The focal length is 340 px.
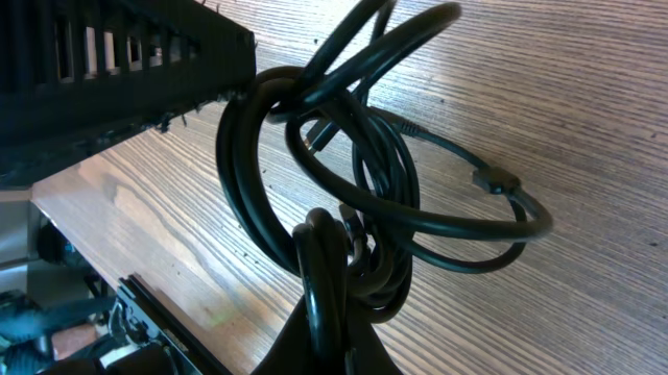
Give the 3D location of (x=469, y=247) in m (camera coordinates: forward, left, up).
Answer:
(0.226, -0.093, -0.041)

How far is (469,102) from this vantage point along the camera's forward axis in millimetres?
217

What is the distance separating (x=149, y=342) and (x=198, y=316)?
0.244ft

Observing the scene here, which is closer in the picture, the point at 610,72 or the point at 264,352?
the point at 610,72

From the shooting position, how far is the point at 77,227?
0.580 meters

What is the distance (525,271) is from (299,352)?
194 millimetres

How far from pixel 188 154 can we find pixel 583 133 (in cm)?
36.1

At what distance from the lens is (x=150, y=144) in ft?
1.391

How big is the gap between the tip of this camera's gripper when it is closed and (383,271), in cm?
3.8

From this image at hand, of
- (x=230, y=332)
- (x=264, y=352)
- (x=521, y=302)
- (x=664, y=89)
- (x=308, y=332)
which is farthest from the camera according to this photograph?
(x=230, y=332)

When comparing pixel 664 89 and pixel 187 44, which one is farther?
pixel 664 89

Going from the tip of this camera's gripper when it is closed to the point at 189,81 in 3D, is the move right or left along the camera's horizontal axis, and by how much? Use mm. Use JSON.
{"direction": "left", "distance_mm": 38}

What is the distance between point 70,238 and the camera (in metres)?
0.606

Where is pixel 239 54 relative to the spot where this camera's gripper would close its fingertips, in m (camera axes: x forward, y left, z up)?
(0.005, 0.027, 0.074)

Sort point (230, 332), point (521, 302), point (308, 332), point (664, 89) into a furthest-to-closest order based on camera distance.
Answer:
point (230, 332), point (521, 302), point (664, 89), point (308, 332)

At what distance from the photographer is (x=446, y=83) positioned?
0.223m

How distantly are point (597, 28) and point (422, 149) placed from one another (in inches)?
4.47

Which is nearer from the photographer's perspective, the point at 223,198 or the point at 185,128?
the point at 223,198

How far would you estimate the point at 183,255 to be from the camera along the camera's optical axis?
0.413 m

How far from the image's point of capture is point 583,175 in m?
0.188

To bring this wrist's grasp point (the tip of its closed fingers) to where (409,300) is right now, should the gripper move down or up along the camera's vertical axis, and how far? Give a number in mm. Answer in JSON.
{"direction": "down", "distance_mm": 51}

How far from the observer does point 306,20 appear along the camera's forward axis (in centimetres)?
27.8

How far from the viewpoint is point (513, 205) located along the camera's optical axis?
201mm

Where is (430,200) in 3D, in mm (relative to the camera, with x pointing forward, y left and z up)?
(237, -70, -10)

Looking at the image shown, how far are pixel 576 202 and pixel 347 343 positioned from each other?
184 millimetres

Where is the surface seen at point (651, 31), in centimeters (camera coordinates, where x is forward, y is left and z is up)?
(16.7, -16.0, 7.7)
